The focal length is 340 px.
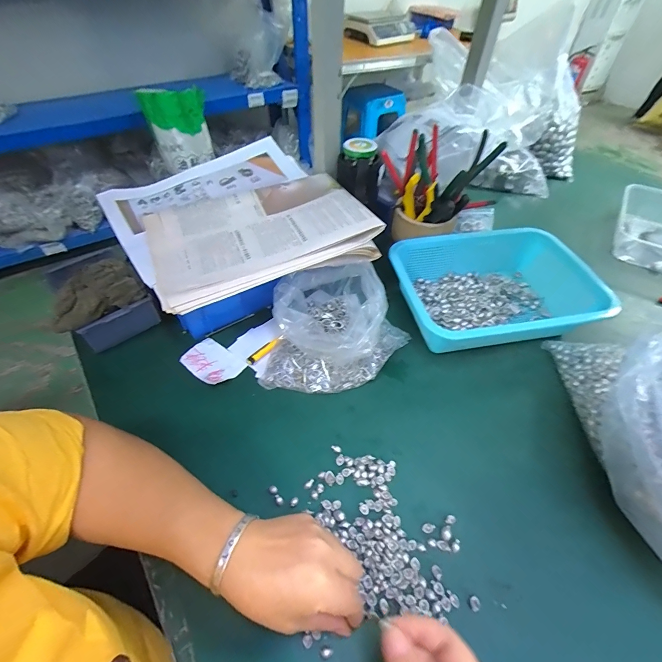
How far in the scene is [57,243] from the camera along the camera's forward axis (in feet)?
6.439

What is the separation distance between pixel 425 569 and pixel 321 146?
0.551m

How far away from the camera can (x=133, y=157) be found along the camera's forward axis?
2.254 meters

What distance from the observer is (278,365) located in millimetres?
436

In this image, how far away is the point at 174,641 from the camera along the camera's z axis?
27.5 centimetres

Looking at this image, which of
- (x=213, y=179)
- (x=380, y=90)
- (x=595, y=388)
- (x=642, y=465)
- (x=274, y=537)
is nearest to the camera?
(x=274, y=537)

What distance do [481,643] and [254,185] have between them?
0.602m

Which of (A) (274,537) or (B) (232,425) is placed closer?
(A) (274,537)

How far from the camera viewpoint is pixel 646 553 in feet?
1.035

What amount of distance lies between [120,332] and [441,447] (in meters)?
0.434

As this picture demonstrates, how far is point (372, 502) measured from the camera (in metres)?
0.343

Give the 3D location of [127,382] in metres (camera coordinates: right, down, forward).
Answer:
(-0.255, 0.065, 0.431)

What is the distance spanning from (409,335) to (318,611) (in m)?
0.333

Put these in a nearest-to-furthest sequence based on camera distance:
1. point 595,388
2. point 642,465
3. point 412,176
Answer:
1. point 642,465
2. point 595,388
3. point 412,176

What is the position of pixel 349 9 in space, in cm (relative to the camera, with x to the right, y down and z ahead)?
(8.7, -153.6, 164.4)

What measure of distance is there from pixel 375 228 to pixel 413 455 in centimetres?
27.7

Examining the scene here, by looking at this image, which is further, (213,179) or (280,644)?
(213,179)

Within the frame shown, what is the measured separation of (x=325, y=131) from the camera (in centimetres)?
50.5

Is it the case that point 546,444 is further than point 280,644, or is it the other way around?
point 546,444

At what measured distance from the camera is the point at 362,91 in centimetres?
207.8

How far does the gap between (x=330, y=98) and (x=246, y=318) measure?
1.082ft

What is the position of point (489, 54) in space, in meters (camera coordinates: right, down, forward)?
(0.270, -0.471, 0.586)

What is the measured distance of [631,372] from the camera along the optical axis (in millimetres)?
322
